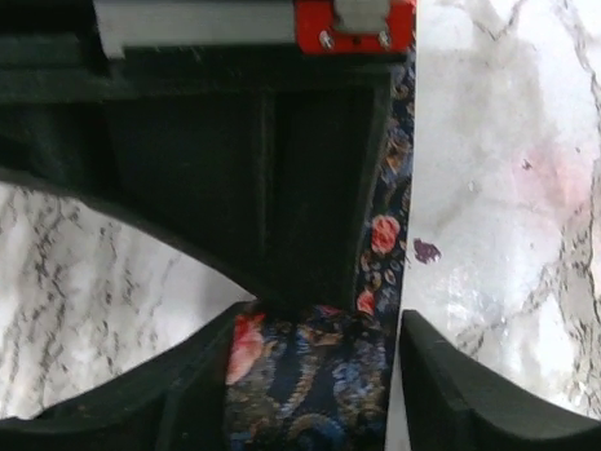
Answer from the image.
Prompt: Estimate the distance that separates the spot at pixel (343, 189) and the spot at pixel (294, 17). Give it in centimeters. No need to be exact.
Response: 4

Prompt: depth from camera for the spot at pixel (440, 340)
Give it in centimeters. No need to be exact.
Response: 11

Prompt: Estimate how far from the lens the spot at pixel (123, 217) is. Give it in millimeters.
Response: 107

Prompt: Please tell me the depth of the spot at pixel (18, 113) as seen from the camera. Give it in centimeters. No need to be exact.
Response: 9

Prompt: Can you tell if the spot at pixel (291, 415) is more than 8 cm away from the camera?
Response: yep

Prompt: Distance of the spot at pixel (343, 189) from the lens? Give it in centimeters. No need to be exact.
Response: 11

